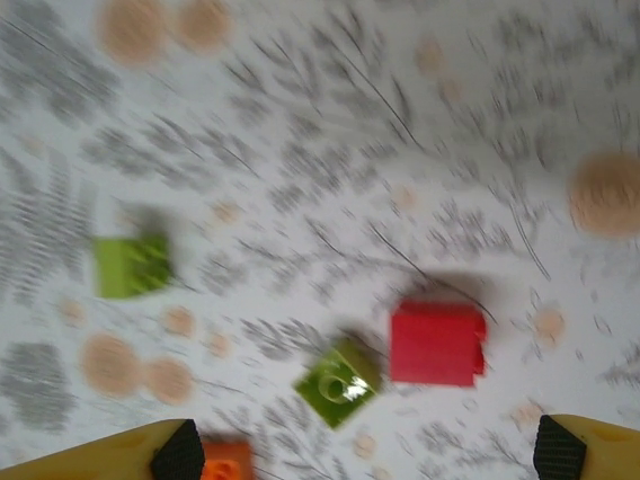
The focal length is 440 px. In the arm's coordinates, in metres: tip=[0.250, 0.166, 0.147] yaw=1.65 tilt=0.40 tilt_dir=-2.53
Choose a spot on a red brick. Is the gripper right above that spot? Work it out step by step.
Red brick: at (438, 344)
Spot straight below the gripper: (415, 328)
Offset right in the picture ≈ 0.009 m
Offset up in the picture ≈ -0.007 m
Picture right, in the arm's axes = (cos(yaw), sin(yaw)) = (cos(1.65), sin(1.65)) = (-0.079, 0.997)
Picture up, in the arm's axes = (-sin(yaw), cos(yaw)) = (-0.997, -0.079)
Move = offset right × picture right + offset up × picture up = 0.009 × (-0.079, 0.997) + (-0.007) × (-0.997, -0.079) = (0.006, 0.010) m
Goal = tip + move = (0.250, 0.166) + (0.006, 0.010) = (0.256, 0.176) m
Distance to move = √(0.006² + 0.010²) = 0.012 m
Lined up (within 0.02 m)? 0.012 < 0.02, so yes
